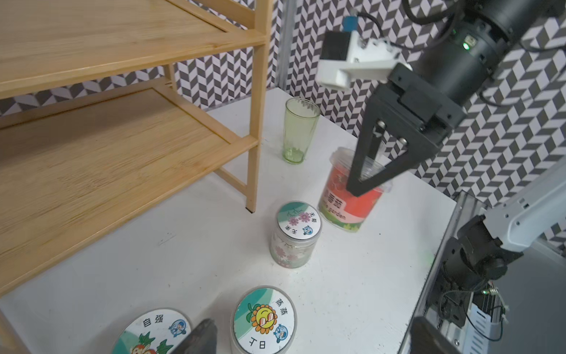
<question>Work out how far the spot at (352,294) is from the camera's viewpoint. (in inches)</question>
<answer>16.6 inches</answer>
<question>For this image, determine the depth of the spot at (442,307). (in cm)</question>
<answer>41.4 centimetres</answer>
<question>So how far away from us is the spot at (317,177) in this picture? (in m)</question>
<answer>0.606 metres</answer>
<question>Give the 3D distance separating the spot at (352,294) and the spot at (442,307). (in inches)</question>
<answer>6.5 inches</answer>
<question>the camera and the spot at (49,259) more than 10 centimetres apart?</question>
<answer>yes</answer>
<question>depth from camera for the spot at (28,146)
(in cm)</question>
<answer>31.1 centimetres</answer>
